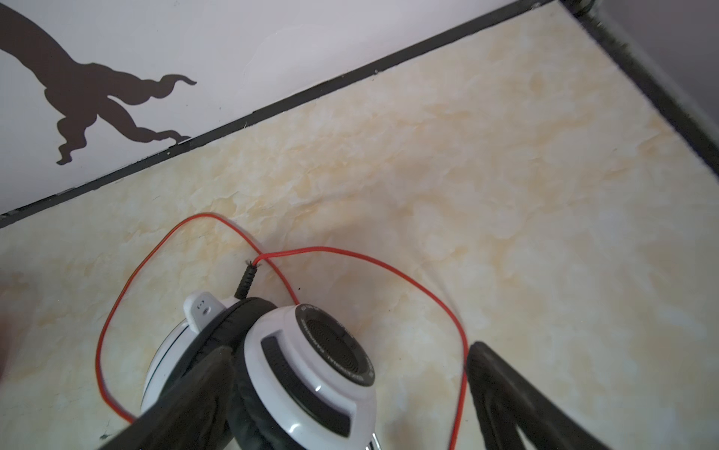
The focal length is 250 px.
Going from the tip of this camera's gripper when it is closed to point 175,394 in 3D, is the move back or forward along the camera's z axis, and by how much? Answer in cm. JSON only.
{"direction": "back", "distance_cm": 2.4}

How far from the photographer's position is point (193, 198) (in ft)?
1.043

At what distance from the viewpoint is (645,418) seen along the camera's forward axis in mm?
161

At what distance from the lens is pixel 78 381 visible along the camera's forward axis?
0.892ft

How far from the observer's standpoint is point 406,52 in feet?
1.087

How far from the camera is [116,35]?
27.0 cm

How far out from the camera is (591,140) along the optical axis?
224 mm

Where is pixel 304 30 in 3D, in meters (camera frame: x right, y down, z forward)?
(-0.053, -0.205, 0.304)

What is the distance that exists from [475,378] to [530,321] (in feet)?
0.458

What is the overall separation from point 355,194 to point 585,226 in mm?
197

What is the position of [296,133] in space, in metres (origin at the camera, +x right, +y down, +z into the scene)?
(-0.065, -0.092, 0.311)

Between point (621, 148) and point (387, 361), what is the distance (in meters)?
0.261

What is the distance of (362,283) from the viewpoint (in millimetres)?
232

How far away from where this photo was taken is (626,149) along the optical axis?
214 millimetres

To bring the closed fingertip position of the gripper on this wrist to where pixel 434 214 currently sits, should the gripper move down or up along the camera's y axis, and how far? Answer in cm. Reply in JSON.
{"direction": "up", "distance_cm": 4.9}

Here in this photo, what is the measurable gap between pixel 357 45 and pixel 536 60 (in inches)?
7.98

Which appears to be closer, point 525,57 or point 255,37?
point 525,57

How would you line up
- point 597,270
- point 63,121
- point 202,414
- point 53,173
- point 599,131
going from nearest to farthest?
point 202,414, point 597,270, point 599,131, point 63,121, point 53,173

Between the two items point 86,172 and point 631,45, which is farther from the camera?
point 86,172

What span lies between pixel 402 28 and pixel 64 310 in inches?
21.00

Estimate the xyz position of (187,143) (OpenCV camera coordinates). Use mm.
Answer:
(-239, -96, 374)

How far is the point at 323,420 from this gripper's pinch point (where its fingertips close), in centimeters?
5.5

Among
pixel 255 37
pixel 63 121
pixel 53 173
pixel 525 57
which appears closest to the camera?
pixel 525 57

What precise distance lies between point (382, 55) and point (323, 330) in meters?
0.330

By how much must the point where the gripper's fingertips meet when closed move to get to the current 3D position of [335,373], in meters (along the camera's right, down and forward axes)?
(-0.006, 0.031, 0.042)

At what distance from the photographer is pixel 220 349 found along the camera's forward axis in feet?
0.296

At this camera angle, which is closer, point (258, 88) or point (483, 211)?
point (483, 211)
